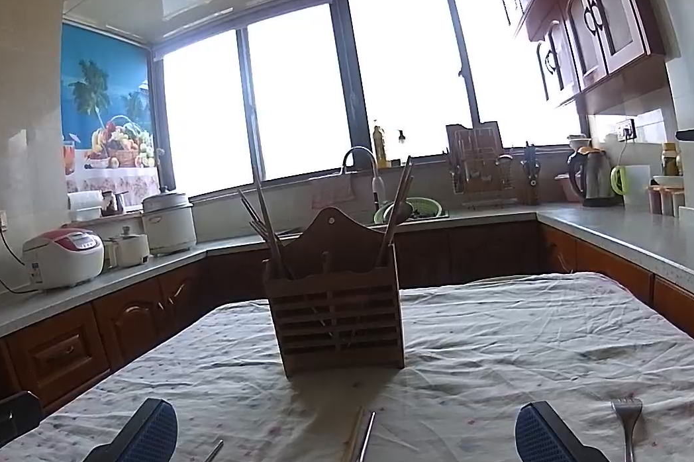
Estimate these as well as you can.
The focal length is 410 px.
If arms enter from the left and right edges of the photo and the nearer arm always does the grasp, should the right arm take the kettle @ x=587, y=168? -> yes
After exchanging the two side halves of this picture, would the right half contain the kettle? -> no
